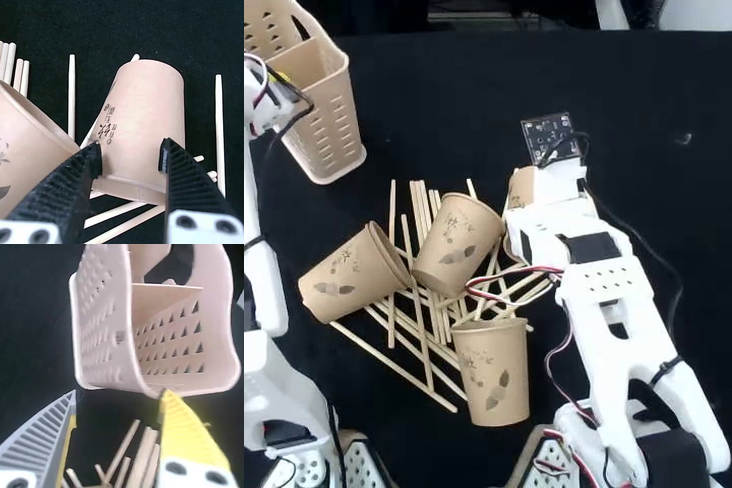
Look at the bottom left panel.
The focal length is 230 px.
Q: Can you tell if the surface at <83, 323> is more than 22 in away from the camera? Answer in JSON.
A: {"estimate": false}
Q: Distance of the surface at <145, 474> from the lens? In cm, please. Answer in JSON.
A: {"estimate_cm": 28.8}
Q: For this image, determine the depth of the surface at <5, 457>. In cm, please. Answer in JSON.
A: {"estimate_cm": 7.9}
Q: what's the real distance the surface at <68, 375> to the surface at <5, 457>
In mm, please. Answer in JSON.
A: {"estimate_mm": 184}
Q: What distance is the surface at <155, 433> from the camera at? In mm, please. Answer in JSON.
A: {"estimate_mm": 296}
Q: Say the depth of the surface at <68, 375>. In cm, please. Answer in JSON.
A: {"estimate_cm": 26.1}
